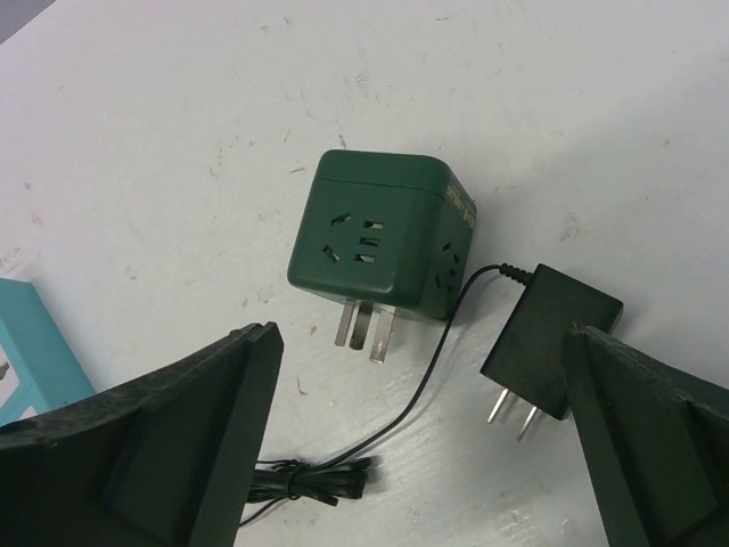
Which side of the plug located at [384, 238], right or left in the image, would need padding to protect it from a sideways knock against the teal power strip? left
To separate the teal power strip from the plug by inserting the gripper between them, on which side of the plug does it enter in the image, right or left? left
Ranking the objects by how close they appear to the image's bottom edge, closest first, does the plug rank above the teal power strip? no
